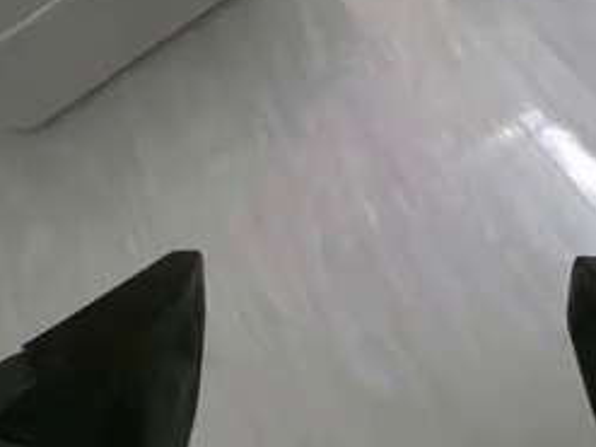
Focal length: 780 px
camera range to the point at column 558, row 291: 20.7 cm.
3D distance between the point at column 339, row 42 and the point at column 522, row 44: 5.6 cm.
point-to-point distance the point at column 558, row 291–the point at column 536, row 37: 7.4 cm.
direct distance the point at column 346, row 424–the point at column 261, row 138: 8.8 cm.
the point at column 261, row 138 z-depth: 24.3 cm.
which farther the point at column 522, row 44 vs the point at column 44, row 235: The point at column 44, row 235.
